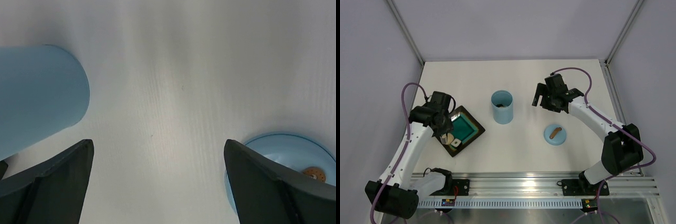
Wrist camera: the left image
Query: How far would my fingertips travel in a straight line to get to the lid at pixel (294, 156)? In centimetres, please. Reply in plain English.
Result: Around 14.5 centimetres to the lid at pixel (294, 156).
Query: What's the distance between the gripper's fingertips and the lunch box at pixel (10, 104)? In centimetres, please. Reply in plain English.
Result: Close to 13.1 centimetres.
